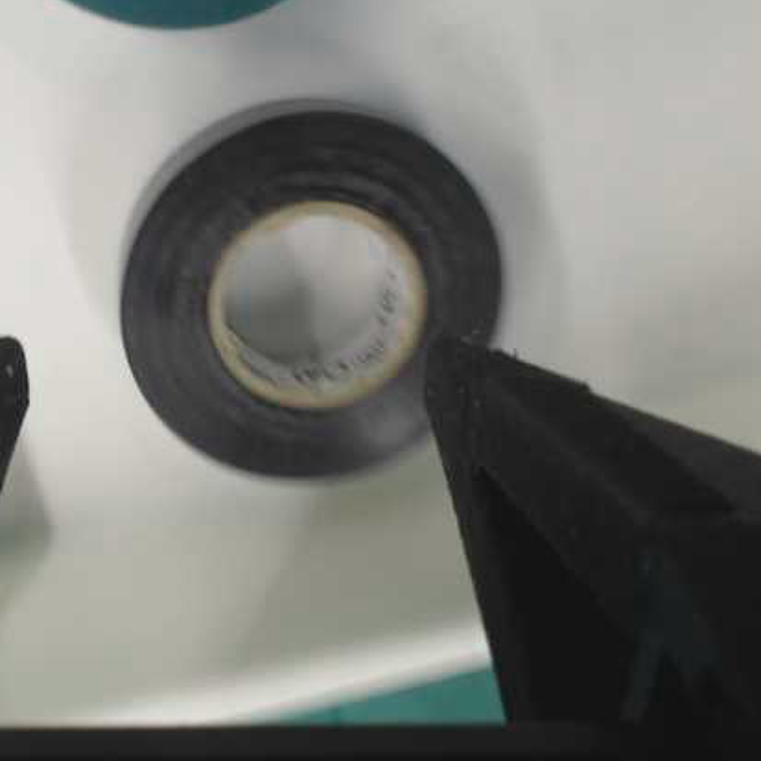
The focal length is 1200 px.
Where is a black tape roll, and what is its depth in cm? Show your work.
Pixel: (321, 157)
Edges: (201, 448), (412, 135)
Size in pixels = √((412 − 201)² + (448 − 135)²) = 377 px
True size ≈ 6.5 cm
Distance = focal length × true size / size in pixels = 1200 × 6.5 / 377 = 20.7 cm
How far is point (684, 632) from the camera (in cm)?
8.1
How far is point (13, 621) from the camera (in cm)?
22.2
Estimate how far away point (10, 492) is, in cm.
22.8
